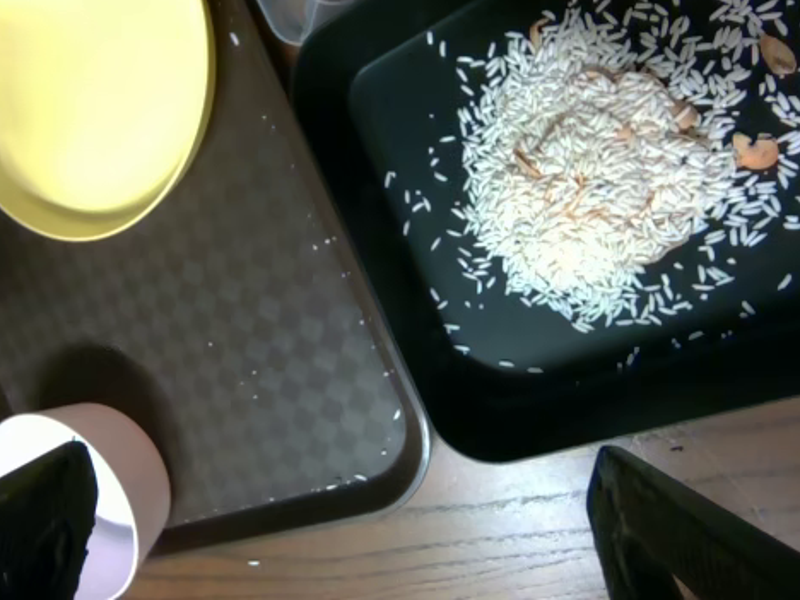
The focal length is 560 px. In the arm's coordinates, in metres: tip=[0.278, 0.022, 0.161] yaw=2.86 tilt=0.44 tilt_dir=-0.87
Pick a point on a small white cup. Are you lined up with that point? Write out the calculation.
Small white cup: at (132, 479)
Where the gripper would land: (474, 300)
Gap right in the picture ~ -0.179 m
Gap up in the picture ~ -0.112 m
Picture right, in the arm's axes = (cos(yaw), sin(yaw)) = (cos(2.86), sin(2.86)) = (-0.961, 0.278)
Picture up, in the arm's axes = (-sin(yaw), cos(yaw)) = (-0.278, -0.961)
Move = gap right * picture right + gap up * picture up = -0.179 * (-0.961, 0.278) + (-0.112) * (-0.278, -0.961) = (0.203, 0.058) m
New position = tip + move = (0.278, 0.022) + (0.203, 0.058) = (0.481, 0.080) m
Distance to move = sqrt(0.203**2 + 0.058**2) = 0.211 m
Lined up (within 0.02 m)? 0.211 >= 0.02, so no
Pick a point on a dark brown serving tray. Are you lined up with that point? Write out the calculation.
Dark brown serving tray: at (197, 320)
Where the gripper would land: (474, 300)
Gap right in the picture ~ -0.150 m
Gap up in the picture ~ -0.024 m
Picture right, in the arm's axes = (cos(yaw), sin(yaw)) = (cos(2.86), sin(2.86)) = (-0.961, 0.278)
Picture up, in the arm's axes = (-sin(yaw), cos(yaw)) = (-0.278, -0.961)
Move = gap right * picture right + gap up * picture up = -0.150 * (-0.961, 0.278) + (-0.024) * (-0.278, -0.961) = (0.151, -0.019) m
New position = tip + move = (0.278, 0.022) + (0.151, -0.019) = (0.429, 0.003) m
Distance to move = sqrt(0.151**2 + (-0.019)**2) = 0.152 m
Lined up (within 0.02 m)? 0.152 >= 0.02, so no
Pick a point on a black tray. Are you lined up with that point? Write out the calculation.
Black tray: at (376, 79)
Where the gripper would land: (474, 300)
Gap right in the picture ~ -0.048 m
Gap up in the picture ~ 0.098 m
Picture right, in the arm's axes = (cos(yaw), sin(yaw)) = (cos(2.86), sin(2.86)) = (-0.961, 0.278)
Picture up, in the arm's axes = (-sin(yaw), cos(yaw)) = (-0.278, -0.961)
Move = gap right * picture right + gap up * picture up = -0.048 * (-0.961, 0.278) + 0.098 * (-0.278, -0.961) = (0.019, -0.108) m
New position = tip + move = (0.278, 0.022) + (0.019, -0.108) = (0.297, -0.086) m
Distance to move = sqrt(0.019**2 + (-0.108)**2) = 0.110 m
Lined up (within 0.02 m)? 0.110 >= 0.02, so no
